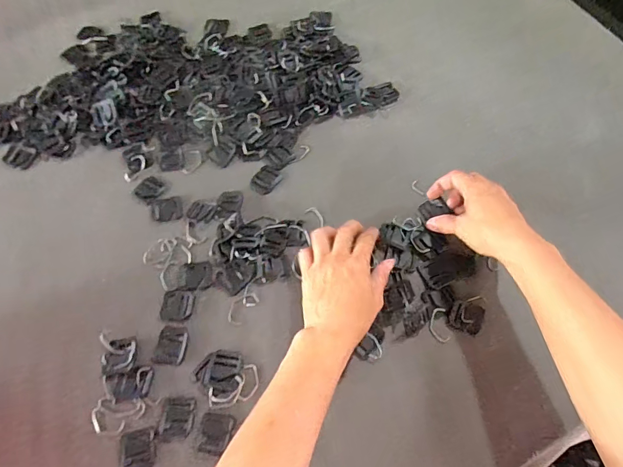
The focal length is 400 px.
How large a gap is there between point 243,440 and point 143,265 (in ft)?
0.820

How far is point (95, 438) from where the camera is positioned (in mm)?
387

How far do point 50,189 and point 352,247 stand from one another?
376mm

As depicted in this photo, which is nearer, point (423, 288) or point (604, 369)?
point (604, 369)

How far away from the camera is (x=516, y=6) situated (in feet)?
2.160

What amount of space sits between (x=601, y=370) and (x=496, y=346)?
12.6cm

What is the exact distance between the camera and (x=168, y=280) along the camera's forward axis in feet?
1.471

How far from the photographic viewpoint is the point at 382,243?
447 millimetres

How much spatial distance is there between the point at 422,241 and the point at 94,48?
546 millimetres

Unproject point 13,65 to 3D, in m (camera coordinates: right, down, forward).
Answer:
(-0.440, -0.249, 0.639)

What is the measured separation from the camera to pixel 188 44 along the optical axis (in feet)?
1.985

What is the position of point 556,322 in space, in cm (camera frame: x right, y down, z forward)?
(19.6, 7.1, 30.6)

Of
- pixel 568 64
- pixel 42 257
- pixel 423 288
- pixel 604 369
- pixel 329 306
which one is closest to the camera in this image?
pixel 604 369

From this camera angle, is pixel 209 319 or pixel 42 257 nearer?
pixel 209 319

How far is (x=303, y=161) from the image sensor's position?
510 millimetres

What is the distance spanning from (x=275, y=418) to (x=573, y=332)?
0.762ft

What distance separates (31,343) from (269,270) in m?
0.243

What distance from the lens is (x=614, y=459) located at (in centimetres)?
26.3

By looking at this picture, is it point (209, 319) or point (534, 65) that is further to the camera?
point (534, 65)

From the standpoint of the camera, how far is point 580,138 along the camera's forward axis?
19.26 inches

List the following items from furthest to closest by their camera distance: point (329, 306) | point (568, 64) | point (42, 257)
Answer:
point (568, 64) → point (42, 257) → point (329, 306)

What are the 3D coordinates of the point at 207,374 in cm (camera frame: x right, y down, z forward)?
(-9.8, 13.5, 39.7)

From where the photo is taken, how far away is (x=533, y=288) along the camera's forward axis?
12.87 inches
